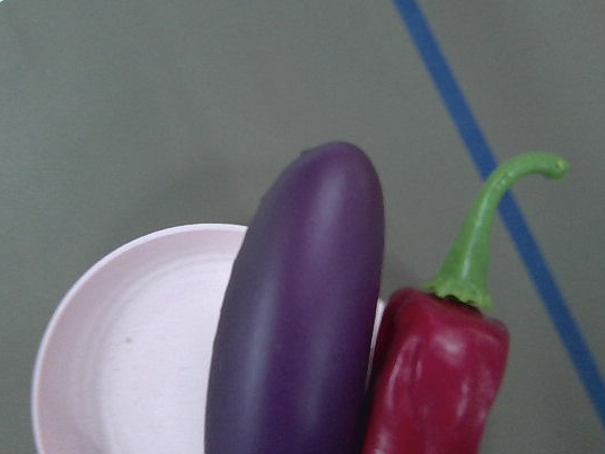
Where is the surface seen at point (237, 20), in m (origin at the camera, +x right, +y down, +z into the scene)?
(-0.034, -0.108, 0.272)

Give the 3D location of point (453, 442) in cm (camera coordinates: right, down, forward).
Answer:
(3.3, 4.7, 11.5)

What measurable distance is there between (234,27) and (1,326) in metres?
0.21

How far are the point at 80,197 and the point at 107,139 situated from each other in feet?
0.11

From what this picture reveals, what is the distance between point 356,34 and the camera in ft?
0.88

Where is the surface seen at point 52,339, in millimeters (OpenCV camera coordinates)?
(-129, 58, 270)

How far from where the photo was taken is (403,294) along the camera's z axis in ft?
0.45

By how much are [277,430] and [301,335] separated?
0.02m

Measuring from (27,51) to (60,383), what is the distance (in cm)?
18.1

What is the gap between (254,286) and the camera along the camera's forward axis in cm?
13.0

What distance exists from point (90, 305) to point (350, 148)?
189mm

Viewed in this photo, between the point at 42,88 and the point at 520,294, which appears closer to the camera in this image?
the point at 520,294

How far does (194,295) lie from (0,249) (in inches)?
4.45

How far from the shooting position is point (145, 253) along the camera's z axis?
0.27 metres

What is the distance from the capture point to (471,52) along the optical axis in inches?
10.03

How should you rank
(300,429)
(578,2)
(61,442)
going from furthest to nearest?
1. (61,442)
2. (578,2)
3. (300,429)

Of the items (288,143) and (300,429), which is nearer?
(300,429)

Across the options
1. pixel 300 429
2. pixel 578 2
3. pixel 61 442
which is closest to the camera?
pixel 300 429

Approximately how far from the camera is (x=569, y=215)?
0.25 meters

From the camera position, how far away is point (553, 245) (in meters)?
0.26

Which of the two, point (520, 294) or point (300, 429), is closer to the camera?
point (300, 429)

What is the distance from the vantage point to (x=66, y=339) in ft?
0.90

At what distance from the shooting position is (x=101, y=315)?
0.28 meters
